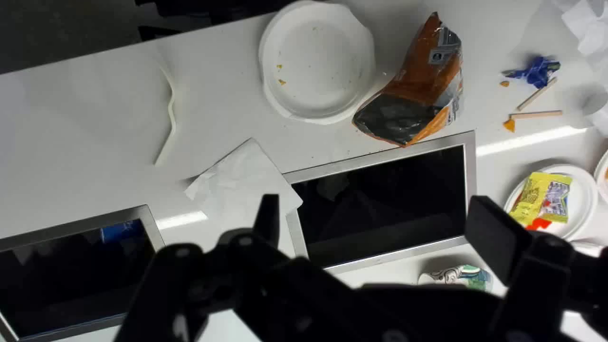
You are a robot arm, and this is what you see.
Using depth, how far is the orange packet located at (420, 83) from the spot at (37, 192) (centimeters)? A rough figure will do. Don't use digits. Fifty centimetres
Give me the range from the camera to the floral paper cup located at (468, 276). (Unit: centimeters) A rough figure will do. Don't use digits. Fifty-four centimetres
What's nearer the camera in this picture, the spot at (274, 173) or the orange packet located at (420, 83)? The orange packet located at (420, 83)
